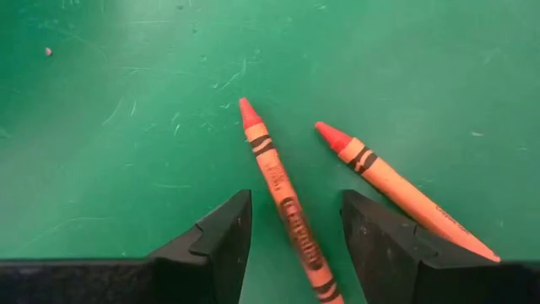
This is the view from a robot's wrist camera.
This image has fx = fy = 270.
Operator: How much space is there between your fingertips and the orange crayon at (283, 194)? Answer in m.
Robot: Around 0.009 m.
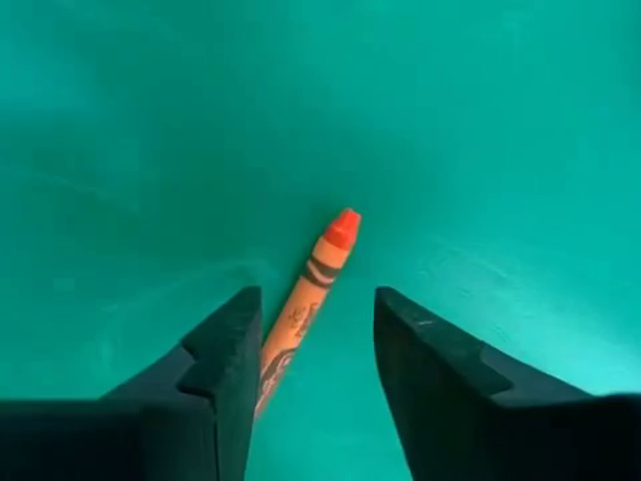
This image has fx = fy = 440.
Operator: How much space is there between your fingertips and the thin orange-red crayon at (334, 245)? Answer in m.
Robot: Around 0.017 m.
